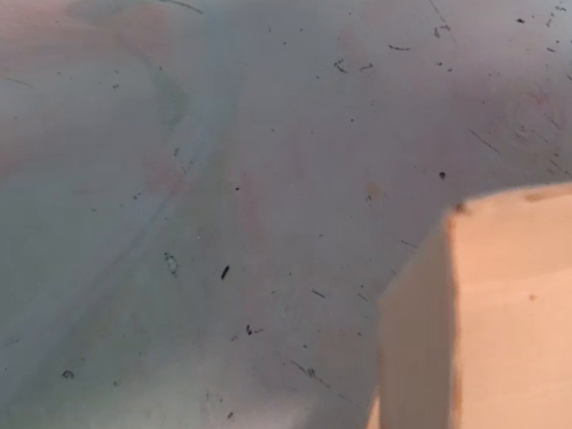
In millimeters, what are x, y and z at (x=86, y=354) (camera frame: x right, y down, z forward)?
(-68, 44, 209)

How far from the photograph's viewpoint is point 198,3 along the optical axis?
255mm

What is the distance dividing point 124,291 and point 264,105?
3.50 inches

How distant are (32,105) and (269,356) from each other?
0.420 ft

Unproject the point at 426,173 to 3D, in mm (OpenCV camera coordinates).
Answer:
(61, -16, 249)

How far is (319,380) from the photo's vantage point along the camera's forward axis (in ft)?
0.717

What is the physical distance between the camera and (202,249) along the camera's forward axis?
22.5 centimetres

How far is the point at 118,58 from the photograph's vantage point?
0.241 meters

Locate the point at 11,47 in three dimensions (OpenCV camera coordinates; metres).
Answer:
(-0.109, -0.063, 0.235)

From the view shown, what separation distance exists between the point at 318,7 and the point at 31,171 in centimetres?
13.9

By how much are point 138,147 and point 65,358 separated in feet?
0.249

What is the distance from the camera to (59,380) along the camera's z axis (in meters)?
0.205

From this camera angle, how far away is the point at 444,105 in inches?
10.28

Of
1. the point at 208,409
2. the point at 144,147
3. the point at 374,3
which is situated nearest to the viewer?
the point at 208,409

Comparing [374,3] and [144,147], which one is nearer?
[144,147]

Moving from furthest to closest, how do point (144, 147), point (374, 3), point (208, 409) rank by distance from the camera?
1. point (374, 3)
2. point (144, 147)
3. point (208, 409)

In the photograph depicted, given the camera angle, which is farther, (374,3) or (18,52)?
(374,3)

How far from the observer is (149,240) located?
0.732ft

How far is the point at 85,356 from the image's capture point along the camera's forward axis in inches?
8.21

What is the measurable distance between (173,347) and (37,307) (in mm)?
48

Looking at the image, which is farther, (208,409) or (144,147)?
(144,147)

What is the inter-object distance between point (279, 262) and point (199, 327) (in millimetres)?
37

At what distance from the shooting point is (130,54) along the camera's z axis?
0.796ft
